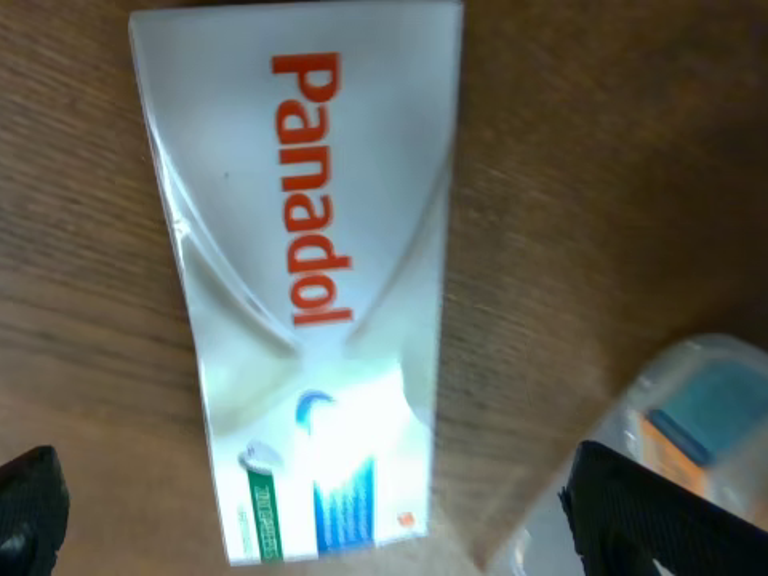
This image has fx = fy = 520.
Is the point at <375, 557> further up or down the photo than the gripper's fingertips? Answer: down
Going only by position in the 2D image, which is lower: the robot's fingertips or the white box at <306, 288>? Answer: the robot's fingertips
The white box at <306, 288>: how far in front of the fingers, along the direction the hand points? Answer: about 1.5 cm
